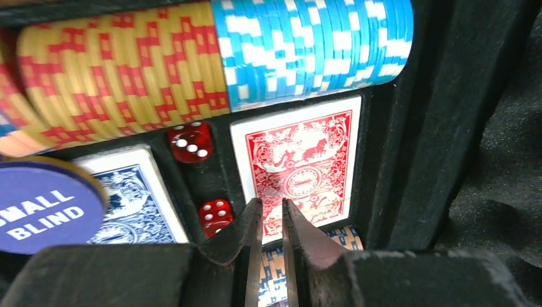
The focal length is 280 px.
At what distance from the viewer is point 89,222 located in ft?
0.389

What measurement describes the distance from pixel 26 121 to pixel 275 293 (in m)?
0.158

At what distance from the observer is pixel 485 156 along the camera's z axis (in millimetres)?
130

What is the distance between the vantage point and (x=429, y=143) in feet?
0.414

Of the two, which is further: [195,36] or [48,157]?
[48,157]

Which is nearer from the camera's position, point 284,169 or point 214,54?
point 214,54

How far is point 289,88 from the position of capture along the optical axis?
9.8 centimetres

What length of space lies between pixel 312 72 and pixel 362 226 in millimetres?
127

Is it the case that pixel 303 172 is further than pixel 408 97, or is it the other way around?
pixel 303 172

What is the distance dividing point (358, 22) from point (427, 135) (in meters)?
0.063

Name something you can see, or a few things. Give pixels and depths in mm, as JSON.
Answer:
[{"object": "red deck", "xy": [299, 163], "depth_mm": 147}]

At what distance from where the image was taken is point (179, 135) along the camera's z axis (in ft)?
0.393

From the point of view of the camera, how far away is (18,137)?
81 mm

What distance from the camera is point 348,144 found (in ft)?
0.491

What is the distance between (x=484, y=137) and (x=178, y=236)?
0.522 ft

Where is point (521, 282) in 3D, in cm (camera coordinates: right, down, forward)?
(12.7, 6.5, 14.2)

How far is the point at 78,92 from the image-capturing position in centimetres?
7.8

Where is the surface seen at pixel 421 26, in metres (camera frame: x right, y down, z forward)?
(0.054, -0.049, 0.102)
